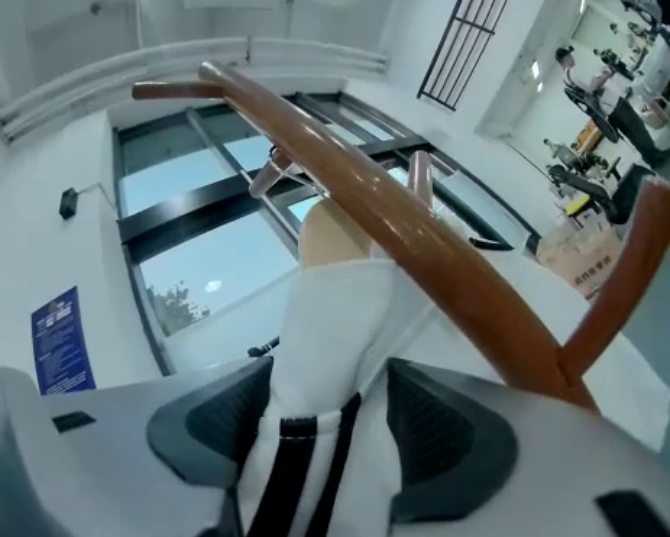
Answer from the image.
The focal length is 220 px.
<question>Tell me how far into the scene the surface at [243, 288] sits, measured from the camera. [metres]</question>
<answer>About 1.152m</answer>
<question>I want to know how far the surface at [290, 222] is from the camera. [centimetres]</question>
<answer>About 131.2cm</answer>
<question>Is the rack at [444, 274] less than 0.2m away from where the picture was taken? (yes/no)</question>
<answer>Yes</answer>
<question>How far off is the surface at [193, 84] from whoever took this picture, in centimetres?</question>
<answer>About 14.1cm</answer>
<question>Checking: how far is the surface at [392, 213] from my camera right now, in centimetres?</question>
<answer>About 11.0cm</answer>
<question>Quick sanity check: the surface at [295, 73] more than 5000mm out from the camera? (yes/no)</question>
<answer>No</answer>
